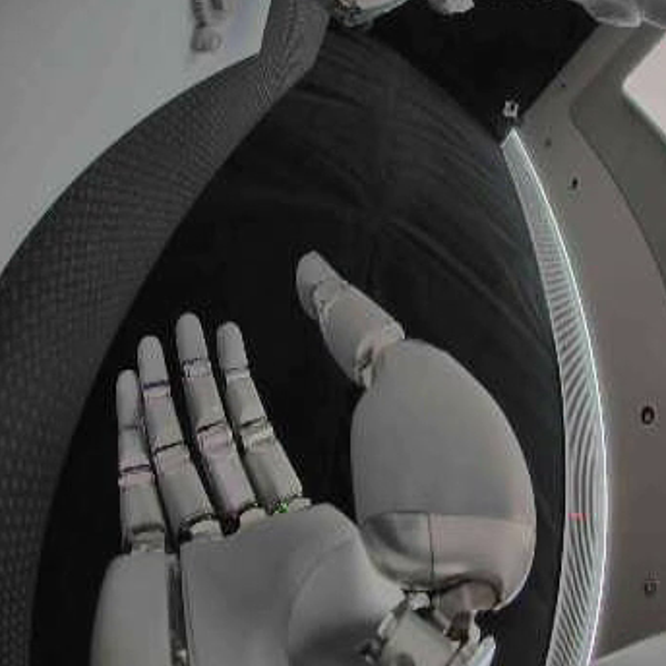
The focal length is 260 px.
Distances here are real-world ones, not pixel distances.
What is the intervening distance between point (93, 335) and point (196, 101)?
0.666 feet

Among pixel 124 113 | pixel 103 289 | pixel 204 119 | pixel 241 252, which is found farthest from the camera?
pixel 241 252

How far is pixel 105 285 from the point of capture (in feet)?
0.551

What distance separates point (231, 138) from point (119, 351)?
284 millimetres

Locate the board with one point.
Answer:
(49, 107)

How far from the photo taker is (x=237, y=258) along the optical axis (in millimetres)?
314

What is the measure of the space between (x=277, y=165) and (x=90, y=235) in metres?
0.308

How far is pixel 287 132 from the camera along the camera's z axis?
1.365 ft

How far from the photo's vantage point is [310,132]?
437 millimetres

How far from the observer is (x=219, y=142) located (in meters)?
0.297

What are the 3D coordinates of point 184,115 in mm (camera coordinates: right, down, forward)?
(-135, -168, 188)

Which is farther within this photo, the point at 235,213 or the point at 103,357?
the point at 235,213

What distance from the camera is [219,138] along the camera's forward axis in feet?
0.951

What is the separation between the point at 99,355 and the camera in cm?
18.6

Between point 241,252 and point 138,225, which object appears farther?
point 241,252

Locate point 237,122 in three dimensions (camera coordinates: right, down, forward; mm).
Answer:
(-135, -251, 320)

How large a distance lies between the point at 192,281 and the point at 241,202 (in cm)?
11.9

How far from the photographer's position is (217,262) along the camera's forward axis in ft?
0.981
